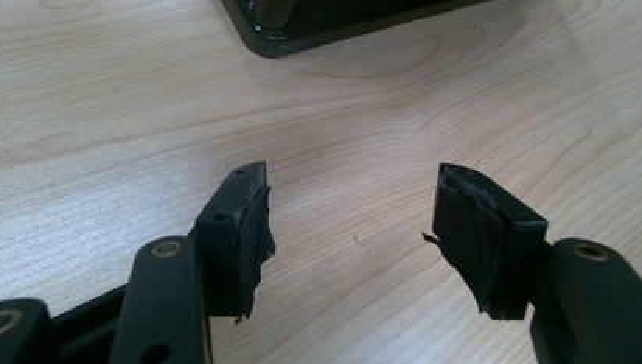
Q1. is the spot at (95, 262) nearer to camera compared to the spot at (352, 168)
(a) No
(b) Yes
A1. b

Q2. What is the depth value of the spot at (123, 252)?
(a) 11.4 centimeters
(b) 51.4 centimeters
(c) 24.2 centimeters
(d) 5.4 centimeters
A2. a

Q3. Estimate the real-world distance between the spot at (331, 78) and the spot at (128, 176).
(a) 99.6 centimeters
(b) 21.6 centimeters
(c) 10.1 centimeters
(d) 46.4 centimeters
A3. c

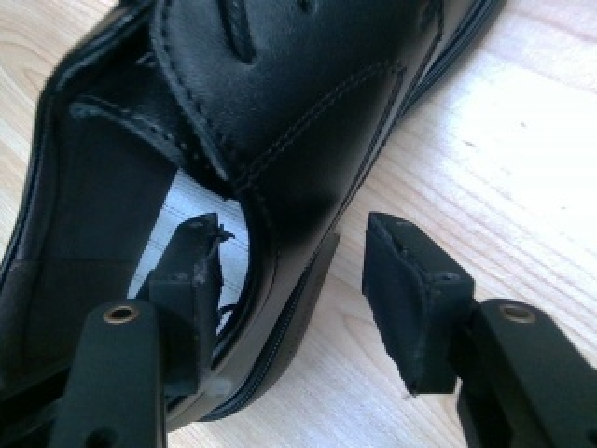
Q4. is the spot at (349, 420) nearer to camera compared to the spot at (97, 178)
(a) Yes
(b) No
A4. b

Q5. What is the depth value of the spot at (519, 51)?
(a) 7.8 centimeters
(b) 14.8 centimeters
A5. b

Q6. Estimate the real-world distance between the spot at (360, 340) and the spot at (349, 420).
(a) 3.3 centimeters
(b) 1.9 centimeters
A6. a

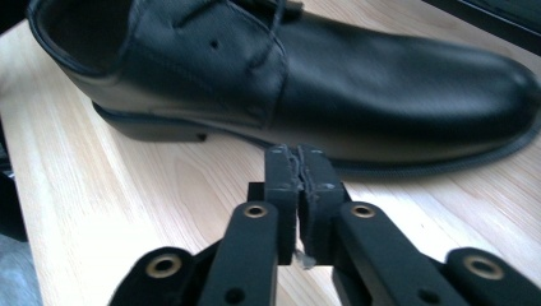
Q7. is the spot at (311, 157) nearer to camera compared to the spot at (503, 235)
(a) Yes
(b) No
A7. a

Q8. What is the depth value of the spot at (65, 186)?
(a) 39.6 centimeters
(b) 70.1 centimeters
(c) 22.3 centimeters
(d) 124.3 centimeters
A8. c

Q9. Estimate the real-world distance between the spot at (311, 157) and the spot at (503, 235).
(a) 12.6 centimeters
(b) 23.5 centimeters
A9. a

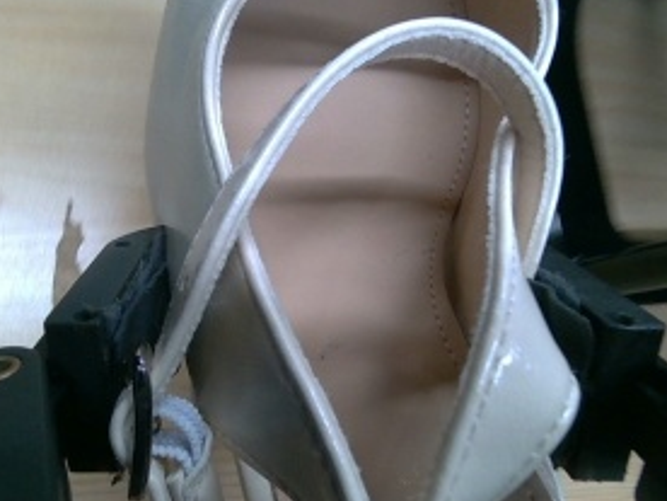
Q10. is the spot at (426, 325) nearer to camera compared to the spot at (653, 441)
(a) No
(b) Yes
A10. a

Q11. What is the depth value of the spot at (663, 453)?
(a) 11.9 centimeters
(b) 33.6 centimeters
(c) 7.1 centimeters
(d) 20.0 centimeters
A11. c

Q12. Estimate the real-world distance between the spot at (68, 342) and the spot at (513, 175).
(a) 13.6 centimeters
(b) 7.7 centimeters
A12. b

